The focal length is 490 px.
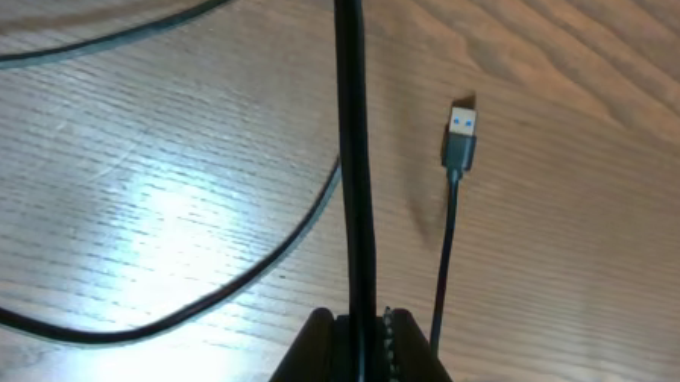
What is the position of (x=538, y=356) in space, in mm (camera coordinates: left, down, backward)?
(-131, 109, -324)

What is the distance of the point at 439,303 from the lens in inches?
11.25

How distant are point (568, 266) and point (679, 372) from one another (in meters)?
0.167

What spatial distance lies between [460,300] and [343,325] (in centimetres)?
21.2

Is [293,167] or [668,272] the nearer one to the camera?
[293,167]

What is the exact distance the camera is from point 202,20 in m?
0.194

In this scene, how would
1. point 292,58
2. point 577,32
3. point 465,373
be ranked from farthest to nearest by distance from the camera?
point 465,373 > point 577,32 > point 292,58

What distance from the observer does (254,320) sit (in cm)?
26.4

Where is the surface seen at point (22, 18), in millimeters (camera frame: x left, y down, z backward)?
(117, -63, -182)

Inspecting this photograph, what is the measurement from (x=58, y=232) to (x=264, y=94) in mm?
109

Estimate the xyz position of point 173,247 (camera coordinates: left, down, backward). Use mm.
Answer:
(77, 26, -235)

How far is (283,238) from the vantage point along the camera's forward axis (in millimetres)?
246

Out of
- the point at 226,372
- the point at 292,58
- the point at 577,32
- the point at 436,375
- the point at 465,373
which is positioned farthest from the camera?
the point at 465,373

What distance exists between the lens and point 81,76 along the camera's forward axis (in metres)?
0.195

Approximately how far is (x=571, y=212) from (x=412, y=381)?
24.4 centimetres

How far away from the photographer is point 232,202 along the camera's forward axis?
0.759ft

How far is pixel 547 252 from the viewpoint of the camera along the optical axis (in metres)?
0.287

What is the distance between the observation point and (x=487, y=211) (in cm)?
26.4

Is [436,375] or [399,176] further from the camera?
[399,176]

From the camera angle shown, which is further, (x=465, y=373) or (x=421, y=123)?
(x=465, y=373)

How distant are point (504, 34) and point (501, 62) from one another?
0.044 feet

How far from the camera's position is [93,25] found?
0.187 meters

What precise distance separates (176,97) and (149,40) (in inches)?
0.98
